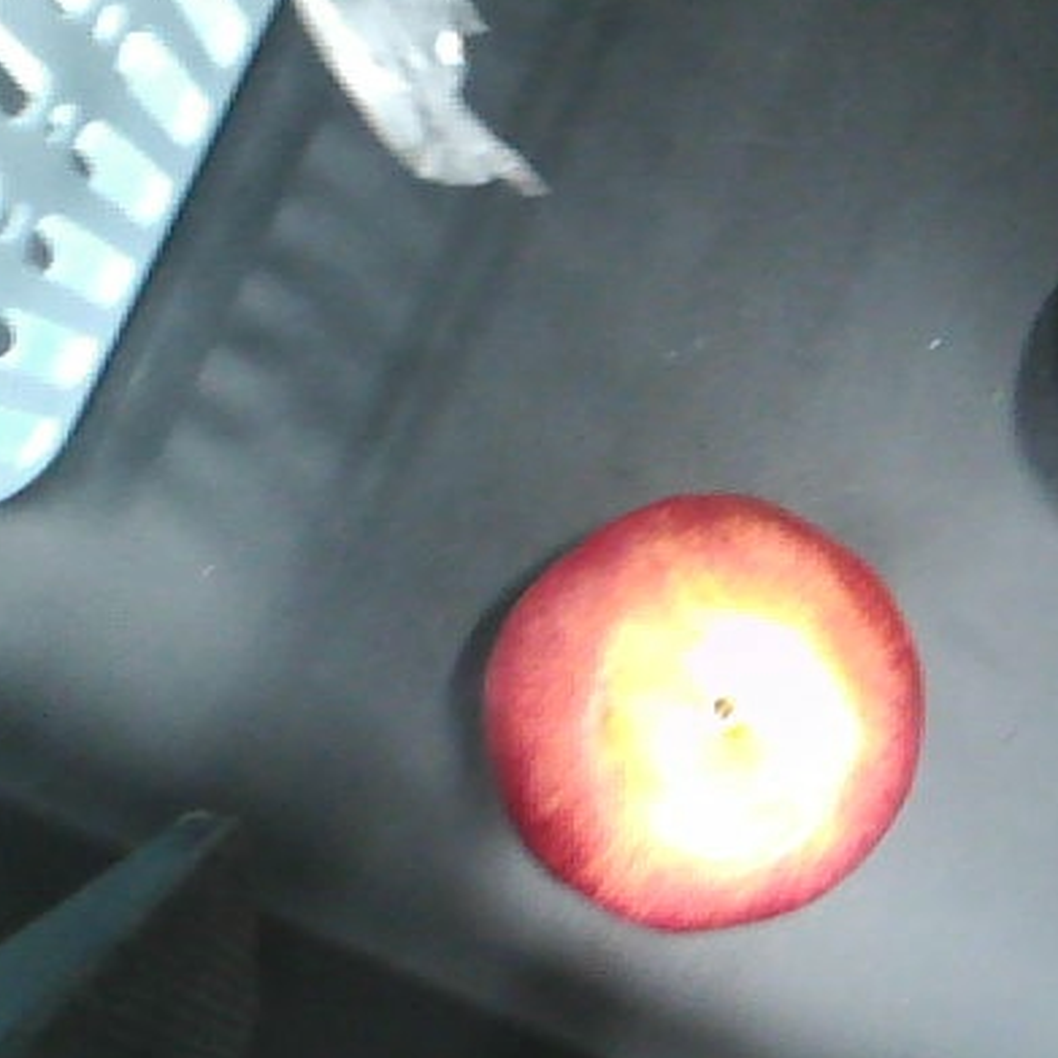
**What's the distance from my viewpoint to the round red apple located at (702, 699) (mm)? Number only.**
224

**Tell me the width of the round red apple located at (702, 699) in the real world. Report lengths in mm. Number only.**
79

**The basket located at (23, 128) is how far from the camera (mm)? Number only.**
204

